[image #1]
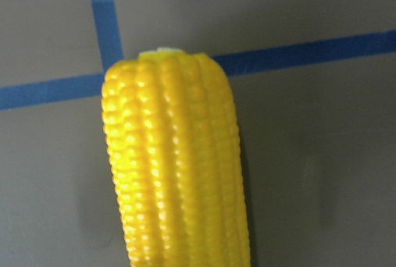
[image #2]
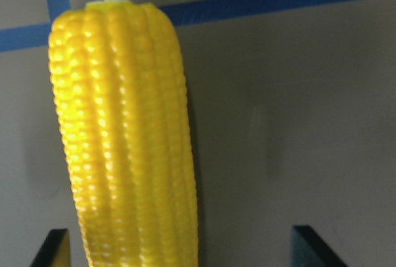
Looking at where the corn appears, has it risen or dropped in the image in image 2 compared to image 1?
risen
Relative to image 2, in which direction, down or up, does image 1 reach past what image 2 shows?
up
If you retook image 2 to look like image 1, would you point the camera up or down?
up
